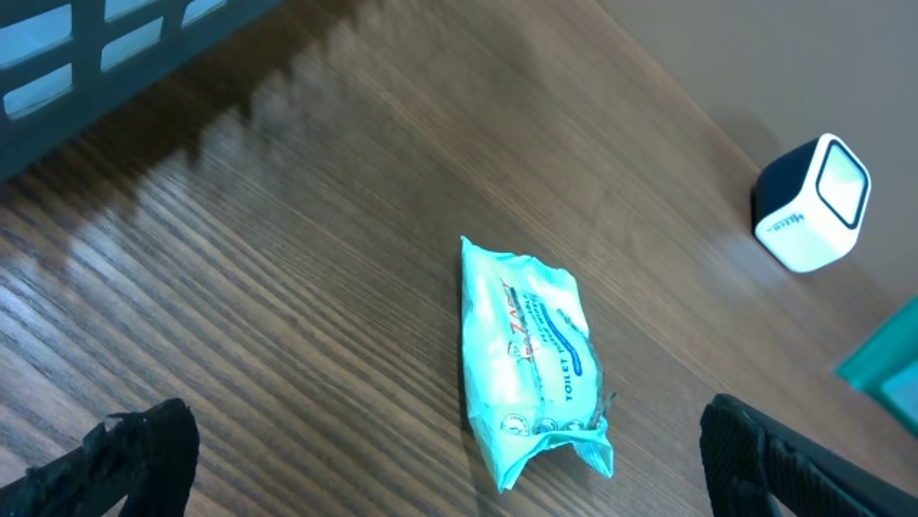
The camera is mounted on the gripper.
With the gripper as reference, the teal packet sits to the right.
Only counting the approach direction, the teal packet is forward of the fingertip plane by 9.4 cm.
